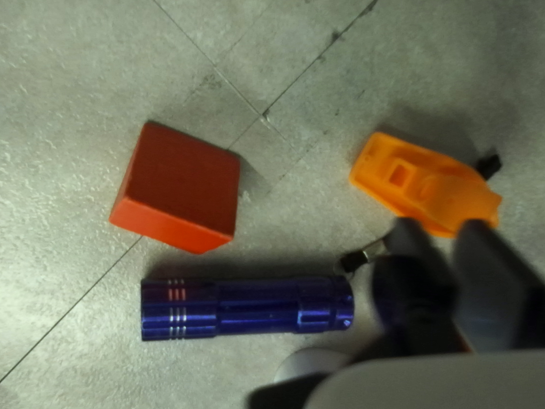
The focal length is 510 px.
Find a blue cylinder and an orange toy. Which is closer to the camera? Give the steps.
Blue cylinder: pixel (195, 307), depth ~ 19.8 cm
Orange toy: pixel (176, 205), depth ~ 17.1 cm
Compare the depths: 17.1 < 19.8
Closer: orange toy
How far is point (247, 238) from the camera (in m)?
0.216
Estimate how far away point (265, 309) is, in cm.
20.4
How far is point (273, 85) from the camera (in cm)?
19.6
